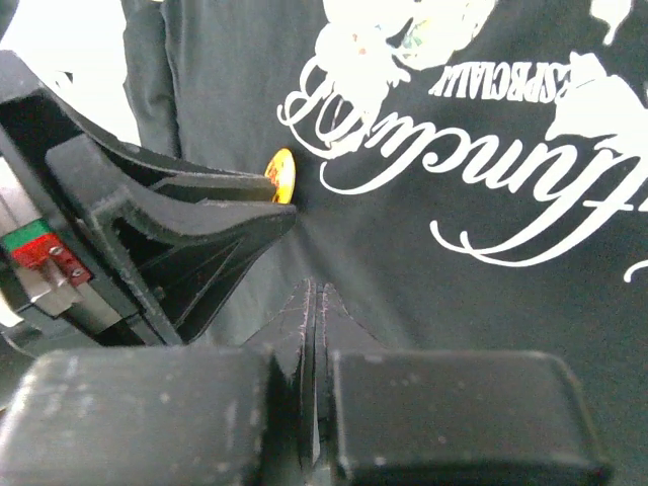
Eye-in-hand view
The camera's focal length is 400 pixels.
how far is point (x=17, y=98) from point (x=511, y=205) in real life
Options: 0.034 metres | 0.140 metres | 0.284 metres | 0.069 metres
0.140 metres
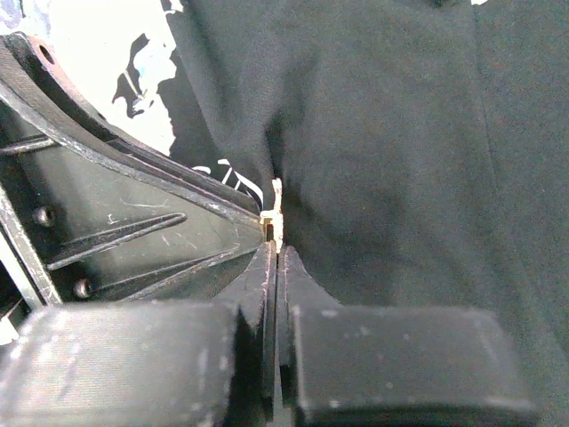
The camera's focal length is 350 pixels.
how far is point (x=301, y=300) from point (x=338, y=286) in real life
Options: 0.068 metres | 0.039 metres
0.068 metres
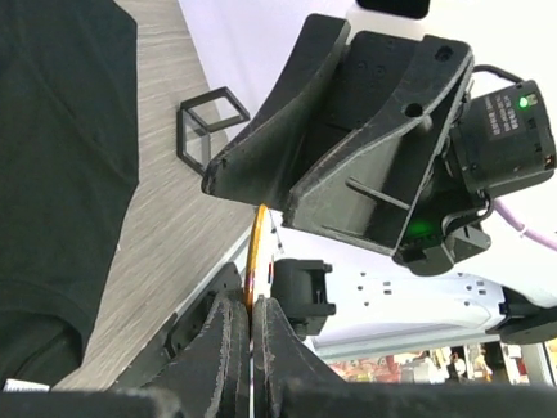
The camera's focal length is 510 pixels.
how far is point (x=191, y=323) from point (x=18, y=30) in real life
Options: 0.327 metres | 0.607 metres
0.327 metres
